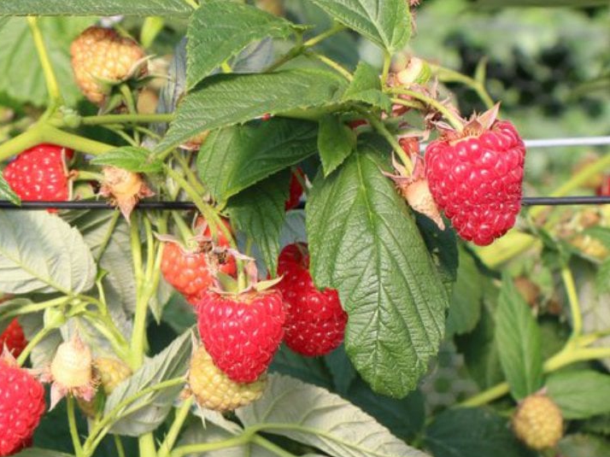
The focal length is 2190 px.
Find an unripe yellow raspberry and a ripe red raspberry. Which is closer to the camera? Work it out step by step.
Unripe yellow raspberry: pixel (104, 61), depth ≈ 51.3 cm
Ripe red raspberry: pixel (478, 177), depth ≈ 44.8 cm
Compare the depths: 44.8 < 51.3
Answer: ripe red raspberry
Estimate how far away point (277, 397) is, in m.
0.53
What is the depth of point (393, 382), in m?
0.47
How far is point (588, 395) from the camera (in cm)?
63.9
